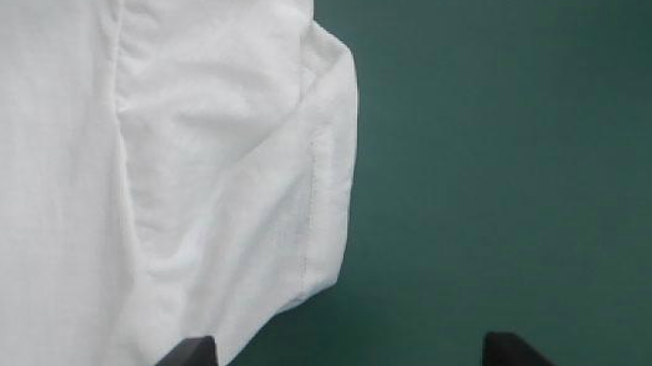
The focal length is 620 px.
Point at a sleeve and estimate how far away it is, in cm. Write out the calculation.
Pixel: (235, 89)
Edge pixels: (125, 156), (354, 156)
Size in pixels = 354 − 125 = 229 px
Physical size ≈ 9.7 cm
Distance from the camera = focal length × physical size / size in pixels = 620 × 9.7 / 229 = 26.3 cm
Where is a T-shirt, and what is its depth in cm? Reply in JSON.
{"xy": [146, 103], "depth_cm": 26.3}
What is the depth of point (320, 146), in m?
0.265
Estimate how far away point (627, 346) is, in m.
0.291
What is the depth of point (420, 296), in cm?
28.6
